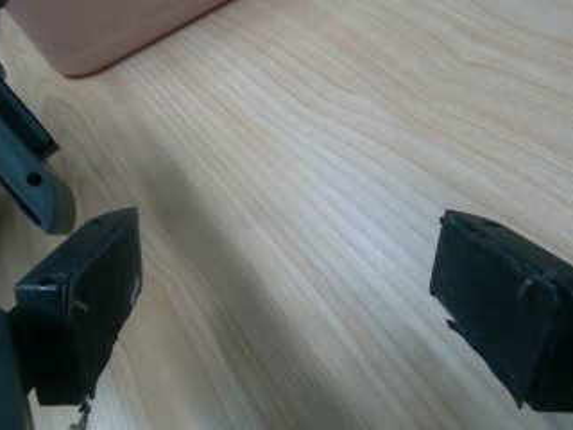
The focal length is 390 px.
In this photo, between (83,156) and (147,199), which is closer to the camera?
(147,199)

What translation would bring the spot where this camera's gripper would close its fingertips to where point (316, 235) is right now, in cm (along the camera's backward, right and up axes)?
(-3.4, 1.3, -0.1)

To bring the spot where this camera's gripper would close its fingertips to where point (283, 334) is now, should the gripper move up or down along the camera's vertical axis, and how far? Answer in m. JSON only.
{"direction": "down", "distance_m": 0.032}

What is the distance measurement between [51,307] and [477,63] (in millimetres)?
197

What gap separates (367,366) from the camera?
0.390 ft

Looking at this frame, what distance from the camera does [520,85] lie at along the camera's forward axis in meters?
0.174

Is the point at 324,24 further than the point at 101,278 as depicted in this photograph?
Yes

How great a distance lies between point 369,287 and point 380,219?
0.090 ft

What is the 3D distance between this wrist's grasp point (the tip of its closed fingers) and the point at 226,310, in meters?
0.040

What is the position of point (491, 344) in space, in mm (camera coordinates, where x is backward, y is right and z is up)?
(-79, 39, -25)

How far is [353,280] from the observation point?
13.5 cm

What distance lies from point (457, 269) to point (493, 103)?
11.3cm

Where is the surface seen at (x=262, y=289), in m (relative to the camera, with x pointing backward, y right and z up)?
(-0.138, -0.009, -0.026)

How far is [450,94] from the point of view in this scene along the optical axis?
17.7 centimetres

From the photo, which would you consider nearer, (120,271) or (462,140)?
(120,271)

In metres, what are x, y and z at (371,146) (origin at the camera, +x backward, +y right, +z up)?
(-0.168, 0.035, 0.029)

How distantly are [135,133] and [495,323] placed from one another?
18.0cm

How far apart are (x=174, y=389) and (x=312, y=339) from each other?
47 mm

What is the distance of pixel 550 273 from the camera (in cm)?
6.7

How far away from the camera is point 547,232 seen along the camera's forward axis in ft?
0.443

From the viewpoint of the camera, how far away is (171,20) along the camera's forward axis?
24.1 centimetres

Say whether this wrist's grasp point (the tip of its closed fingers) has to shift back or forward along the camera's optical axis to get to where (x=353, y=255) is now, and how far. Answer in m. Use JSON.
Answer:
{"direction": "forward", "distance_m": 0.028}

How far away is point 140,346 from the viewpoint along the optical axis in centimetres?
13.2

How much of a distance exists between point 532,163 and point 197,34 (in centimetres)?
19.7

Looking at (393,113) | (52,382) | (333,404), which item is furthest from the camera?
(393,113)

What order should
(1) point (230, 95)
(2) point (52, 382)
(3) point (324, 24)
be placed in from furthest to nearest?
(3) point (324, 24) > (1) point (230, 95) > (2) point (52, 382)

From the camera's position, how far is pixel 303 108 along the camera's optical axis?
0.187 m
